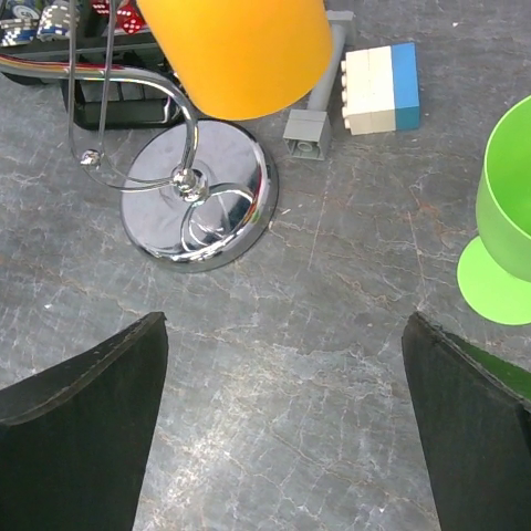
With the camera turning rightward, would whatever is at the centre of the current view leave the shot later or earlier than the blue-and-white block near [378, 69]?
earlier
Would a gripper nudging the blue-and-white block near [378, 69] straight to the image's closest side edge push it left or right?
right
